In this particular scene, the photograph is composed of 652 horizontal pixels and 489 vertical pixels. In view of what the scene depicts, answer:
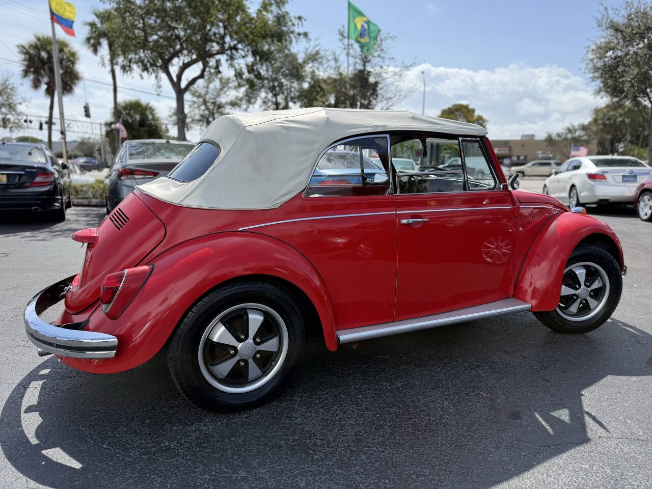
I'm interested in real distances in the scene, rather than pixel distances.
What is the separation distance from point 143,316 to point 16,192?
7.84m

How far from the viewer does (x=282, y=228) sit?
9.52 ft

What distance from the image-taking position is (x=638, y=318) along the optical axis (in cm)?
454

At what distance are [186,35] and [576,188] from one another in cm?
1261

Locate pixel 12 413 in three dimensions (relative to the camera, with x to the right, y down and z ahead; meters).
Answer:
(-1.82, 0.98, 2.80)

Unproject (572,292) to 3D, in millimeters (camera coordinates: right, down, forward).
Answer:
(2021, 394, 3941)

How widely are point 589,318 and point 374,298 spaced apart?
2072 millimetres

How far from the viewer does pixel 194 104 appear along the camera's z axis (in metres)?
31.9

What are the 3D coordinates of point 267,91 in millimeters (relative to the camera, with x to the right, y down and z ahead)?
(-3138, -8138, 25672)

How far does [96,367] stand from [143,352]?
0.26 metres

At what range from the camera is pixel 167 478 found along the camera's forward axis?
2.28 metres

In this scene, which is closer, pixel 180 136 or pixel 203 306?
pixel 203 306

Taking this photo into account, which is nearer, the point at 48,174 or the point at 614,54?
the point at 48,174

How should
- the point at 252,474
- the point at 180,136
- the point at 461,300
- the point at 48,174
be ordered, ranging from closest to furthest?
the point at 252,474 < the point at 461,300 < the point at 48,174 < the point at 180,136

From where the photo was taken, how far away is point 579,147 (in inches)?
1403

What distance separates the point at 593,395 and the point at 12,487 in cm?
328

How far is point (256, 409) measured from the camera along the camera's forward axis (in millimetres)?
2891

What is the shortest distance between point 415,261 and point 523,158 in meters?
71.3

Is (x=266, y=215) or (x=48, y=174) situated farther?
(x=48, y=174)

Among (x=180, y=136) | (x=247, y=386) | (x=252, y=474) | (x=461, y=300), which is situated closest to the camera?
(x=252, y=474)

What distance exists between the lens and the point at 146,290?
8.41 ft

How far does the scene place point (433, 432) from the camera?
8.76 ft

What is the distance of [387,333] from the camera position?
3139mm
